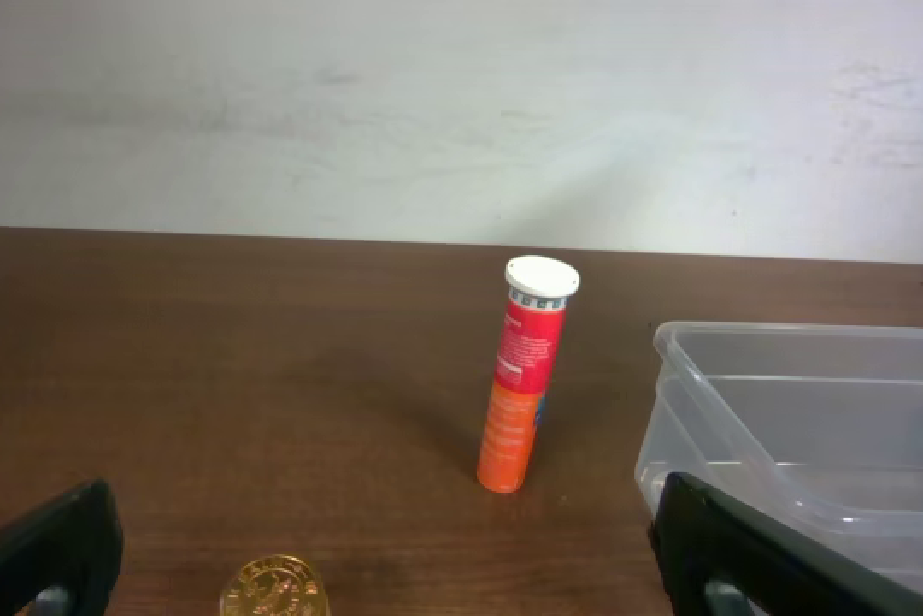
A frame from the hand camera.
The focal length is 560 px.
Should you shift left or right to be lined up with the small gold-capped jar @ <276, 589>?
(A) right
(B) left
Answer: B
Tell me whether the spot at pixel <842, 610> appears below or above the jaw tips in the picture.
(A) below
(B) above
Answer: A
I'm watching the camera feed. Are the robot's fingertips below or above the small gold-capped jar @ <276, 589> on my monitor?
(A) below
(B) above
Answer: B
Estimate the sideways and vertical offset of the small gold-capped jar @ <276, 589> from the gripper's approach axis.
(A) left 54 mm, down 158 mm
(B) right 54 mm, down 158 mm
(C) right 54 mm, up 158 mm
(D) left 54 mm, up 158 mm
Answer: A
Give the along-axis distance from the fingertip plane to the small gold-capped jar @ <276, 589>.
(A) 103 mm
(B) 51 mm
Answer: A
